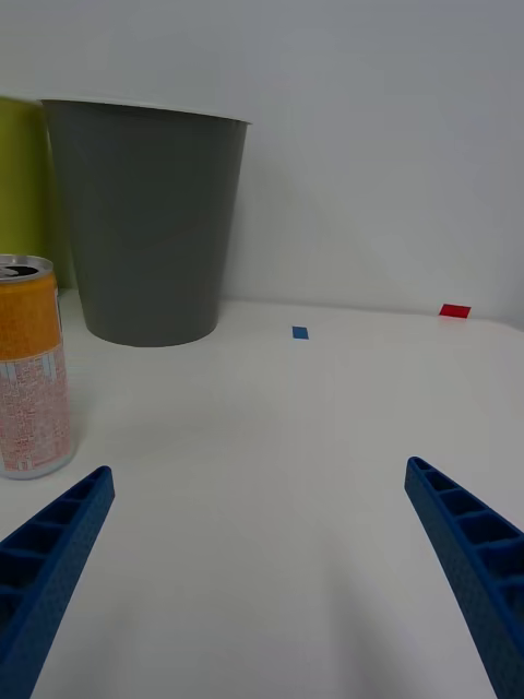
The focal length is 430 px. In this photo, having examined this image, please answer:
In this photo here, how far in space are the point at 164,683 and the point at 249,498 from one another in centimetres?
11.4

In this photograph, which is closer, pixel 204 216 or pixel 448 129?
pixel 204 216

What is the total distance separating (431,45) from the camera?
489 millimetres

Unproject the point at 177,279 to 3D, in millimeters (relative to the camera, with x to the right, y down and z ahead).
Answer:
(-81, -75, 436)

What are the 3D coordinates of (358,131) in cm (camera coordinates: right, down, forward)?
(12.6, -27.6, 53.1)

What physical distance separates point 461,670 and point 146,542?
0.542ft

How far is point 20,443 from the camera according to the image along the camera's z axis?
0.255 metres

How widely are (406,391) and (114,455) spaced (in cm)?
28.0

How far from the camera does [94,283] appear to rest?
43.6 centimetres

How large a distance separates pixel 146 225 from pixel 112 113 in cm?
9.4

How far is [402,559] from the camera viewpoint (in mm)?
243

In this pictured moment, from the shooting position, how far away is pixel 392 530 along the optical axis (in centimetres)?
26.2

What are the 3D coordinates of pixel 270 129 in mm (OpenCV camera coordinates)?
(16, -276, 528)

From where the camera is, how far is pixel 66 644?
0.186 m

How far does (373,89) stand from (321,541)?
0.509 metres

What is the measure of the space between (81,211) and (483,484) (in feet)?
1.346

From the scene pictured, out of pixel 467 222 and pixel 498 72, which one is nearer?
pixel 498 72

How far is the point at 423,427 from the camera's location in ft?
1.215

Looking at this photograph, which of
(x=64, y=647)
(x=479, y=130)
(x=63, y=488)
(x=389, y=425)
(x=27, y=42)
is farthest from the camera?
(x=479, y=130)

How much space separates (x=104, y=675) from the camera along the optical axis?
17.7 cm

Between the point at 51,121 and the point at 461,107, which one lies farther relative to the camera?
the point at 461,107

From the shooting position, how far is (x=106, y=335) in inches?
18.21

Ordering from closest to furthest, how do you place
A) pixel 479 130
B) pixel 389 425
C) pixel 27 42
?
pixel 389 425 < pixel 27 42 < pixel 479 130
